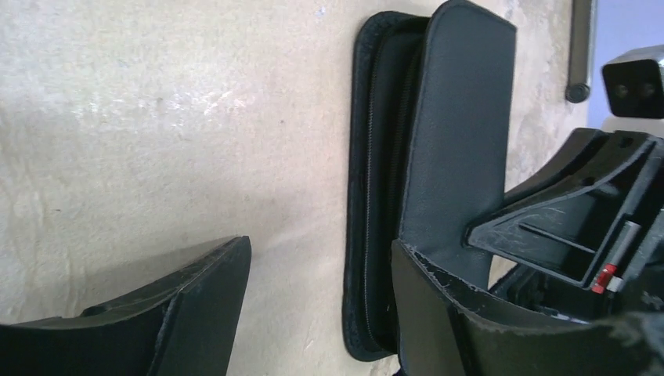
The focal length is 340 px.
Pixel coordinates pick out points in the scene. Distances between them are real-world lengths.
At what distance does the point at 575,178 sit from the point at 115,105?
0.804 ft

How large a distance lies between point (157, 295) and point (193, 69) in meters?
0.09

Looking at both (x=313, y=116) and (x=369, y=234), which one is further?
(x=369, y=234)

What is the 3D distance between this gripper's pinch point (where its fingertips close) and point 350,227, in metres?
0.05

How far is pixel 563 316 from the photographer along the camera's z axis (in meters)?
0.39

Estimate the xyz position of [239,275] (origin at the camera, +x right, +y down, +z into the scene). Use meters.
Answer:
(-0.038, 0.032, 0.129)

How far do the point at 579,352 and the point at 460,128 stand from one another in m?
0.17

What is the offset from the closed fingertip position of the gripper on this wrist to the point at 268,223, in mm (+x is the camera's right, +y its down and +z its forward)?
(-24, -9, 11)

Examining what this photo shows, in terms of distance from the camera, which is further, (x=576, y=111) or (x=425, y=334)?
(x=576, y=111)

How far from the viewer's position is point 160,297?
8.0 cm

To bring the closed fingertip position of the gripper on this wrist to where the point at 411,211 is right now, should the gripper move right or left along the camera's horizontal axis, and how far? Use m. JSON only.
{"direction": "right", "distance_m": 0.049}

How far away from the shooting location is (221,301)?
10.8 cm

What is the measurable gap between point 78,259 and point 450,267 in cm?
18.8

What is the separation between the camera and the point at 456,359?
0.223ft

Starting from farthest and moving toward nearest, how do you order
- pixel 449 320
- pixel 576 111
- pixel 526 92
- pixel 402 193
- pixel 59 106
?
pixel 576 111
pixel 526 92
pixel 402 193
pixel 59 106
pixel 449 320

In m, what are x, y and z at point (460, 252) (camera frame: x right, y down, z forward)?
(0.078, 0.039, 0.212)

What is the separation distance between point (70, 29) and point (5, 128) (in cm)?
3.6

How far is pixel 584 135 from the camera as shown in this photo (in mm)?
230

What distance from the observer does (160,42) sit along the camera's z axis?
121mm

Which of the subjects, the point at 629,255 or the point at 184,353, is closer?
the point at 184,353

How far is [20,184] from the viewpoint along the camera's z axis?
0.10 metres

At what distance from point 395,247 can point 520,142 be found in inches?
11.97

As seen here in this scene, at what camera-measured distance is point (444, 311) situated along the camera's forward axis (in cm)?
7.6

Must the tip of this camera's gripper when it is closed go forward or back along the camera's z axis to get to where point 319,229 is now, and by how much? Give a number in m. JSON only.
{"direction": "forward", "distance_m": 0.033}

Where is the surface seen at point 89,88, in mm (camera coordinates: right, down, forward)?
(-81, -34, 108)

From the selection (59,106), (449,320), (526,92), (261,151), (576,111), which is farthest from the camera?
(576,111)

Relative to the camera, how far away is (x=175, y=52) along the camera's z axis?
0.410 feet
